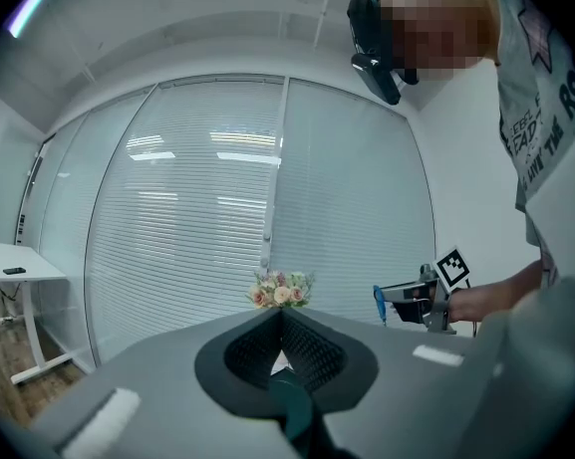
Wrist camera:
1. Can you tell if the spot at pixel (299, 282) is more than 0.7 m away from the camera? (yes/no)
no
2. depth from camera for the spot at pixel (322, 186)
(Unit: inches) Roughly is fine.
29 in
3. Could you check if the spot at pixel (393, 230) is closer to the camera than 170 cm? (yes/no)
yes
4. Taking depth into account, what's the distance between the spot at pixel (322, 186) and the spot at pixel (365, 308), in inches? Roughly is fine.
26 in
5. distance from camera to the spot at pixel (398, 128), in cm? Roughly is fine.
98 cm
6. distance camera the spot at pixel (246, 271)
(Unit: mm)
602 mm
